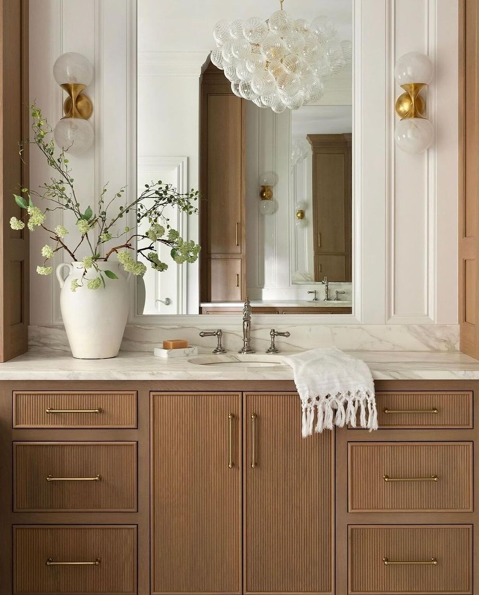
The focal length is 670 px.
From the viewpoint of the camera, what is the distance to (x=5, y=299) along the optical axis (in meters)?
2.44

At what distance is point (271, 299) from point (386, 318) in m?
0.47

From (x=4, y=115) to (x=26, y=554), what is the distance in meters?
1.52

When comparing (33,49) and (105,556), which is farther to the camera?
(33,49)

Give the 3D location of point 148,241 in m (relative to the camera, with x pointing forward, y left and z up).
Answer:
(2.76, 0.37, 0.23)

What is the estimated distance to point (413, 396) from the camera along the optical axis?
220 centimetres

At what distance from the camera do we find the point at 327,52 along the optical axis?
2714 millimetres

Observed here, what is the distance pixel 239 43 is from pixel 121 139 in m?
0.60

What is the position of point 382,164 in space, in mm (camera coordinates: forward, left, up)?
(2715, -574, 535)

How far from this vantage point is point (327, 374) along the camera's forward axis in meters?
2.16

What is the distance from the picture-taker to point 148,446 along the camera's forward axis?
2.22 m

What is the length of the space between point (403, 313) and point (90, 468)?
136cm

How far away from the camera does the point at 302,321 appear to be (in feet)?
9.02

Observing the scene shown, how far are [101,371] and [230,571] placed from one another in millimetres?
793

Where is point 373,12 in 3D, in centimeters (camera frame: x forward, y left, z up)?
(271, -54, 114)

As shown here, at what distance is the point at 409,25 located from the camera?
8.88 ft

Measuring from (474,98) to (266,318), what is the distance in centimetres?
115

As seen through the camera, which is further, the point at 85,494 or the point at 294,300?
the point at 294,300

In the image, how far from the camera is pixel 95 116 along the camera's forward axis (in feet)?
8.95

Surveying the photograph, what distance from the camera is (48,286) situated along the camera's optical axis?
274 cm

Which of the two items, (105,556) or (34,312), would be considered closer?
(105,556)
